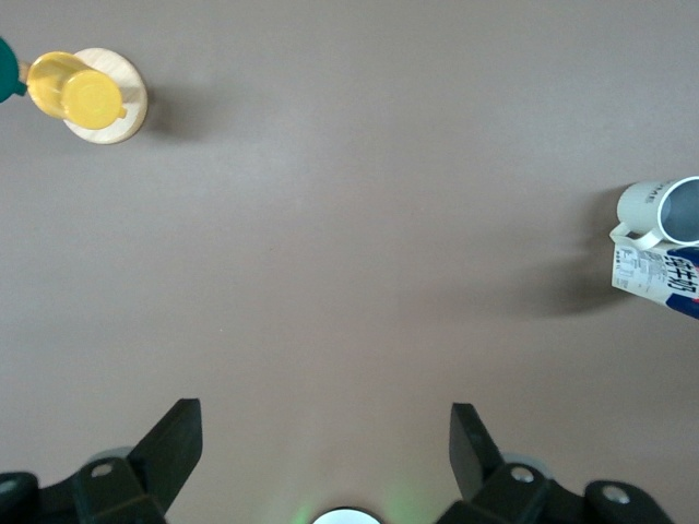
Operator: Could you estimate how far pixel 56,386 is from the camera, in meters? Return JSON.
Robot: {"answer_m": 0.698}
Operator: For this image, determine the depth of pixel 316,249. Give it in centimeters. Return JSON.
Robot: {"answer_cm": 63.6}
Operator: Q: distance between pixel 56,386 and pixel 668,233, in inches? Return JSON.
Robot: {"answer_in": 38.0}
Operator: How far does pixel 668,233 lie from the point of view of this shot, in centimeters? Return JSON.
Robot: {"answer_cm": 57.0}
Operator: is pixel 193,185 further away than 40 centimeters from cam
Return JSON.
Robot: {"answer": true}
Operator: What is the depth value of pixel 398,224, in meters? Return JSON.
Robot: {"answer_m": 0.624}
